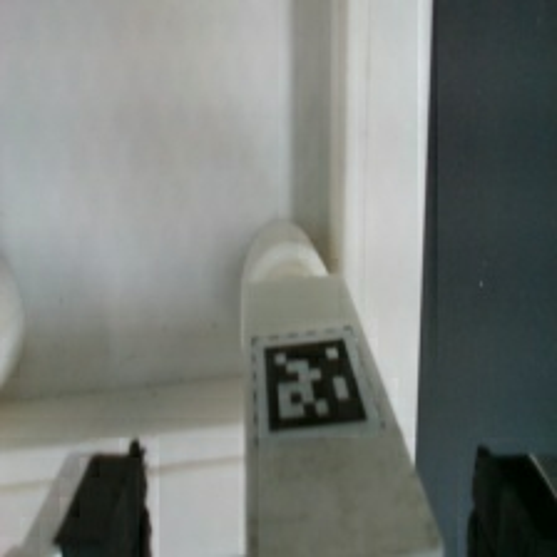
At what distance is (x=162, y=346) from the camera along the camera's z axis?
15.6 centimetres

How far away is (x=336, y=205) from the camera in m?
0.142

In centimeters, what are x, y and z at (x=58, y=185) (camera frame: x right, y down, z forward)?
(-8.2, -1.8, 14.5)

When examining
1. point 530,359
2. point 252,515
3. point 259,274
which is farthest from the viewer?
point 530,359

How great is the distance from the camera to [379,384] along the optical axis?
3.35 inches

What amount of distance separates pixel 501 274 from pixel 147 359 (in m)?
0.152

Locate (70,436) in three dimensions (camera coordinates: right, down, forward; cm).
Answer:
(-7.3, 3.1, 13.6)

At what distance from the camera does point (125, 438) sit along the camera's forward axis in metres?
0.134

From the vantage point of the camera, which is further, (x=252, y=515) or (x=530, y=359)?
(x=530, y=359)

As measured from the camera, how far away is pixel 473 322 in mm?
175

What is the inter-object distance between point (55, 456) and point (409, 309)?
12.4 cm

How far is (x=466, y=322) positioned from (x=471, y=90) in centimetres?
5.6

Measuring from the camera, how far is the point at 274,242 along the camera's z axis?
135 millimetres

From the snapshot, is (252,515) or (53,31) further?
(53,31)

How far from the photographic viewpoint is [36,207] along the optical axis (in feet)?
0.476

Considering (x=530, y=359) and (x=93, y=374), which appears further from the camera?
(x=530, y=359)

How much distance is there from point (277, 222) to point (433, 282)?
0.071 m

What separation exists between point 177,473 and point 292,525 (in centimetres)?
8.4

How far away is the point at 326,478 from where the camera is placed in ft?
0.227

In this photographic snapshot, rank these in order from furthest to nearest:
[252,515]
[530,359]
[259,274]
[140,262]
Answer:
[530,359], [140,262], [259,274], [252,515]

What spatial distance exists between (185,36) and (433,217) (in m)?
0.108

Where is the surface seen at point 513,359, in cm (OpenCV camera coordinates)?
(10.5, 2.2, 18.0)

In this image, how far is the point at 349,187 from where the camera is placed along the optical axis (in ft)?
0.429
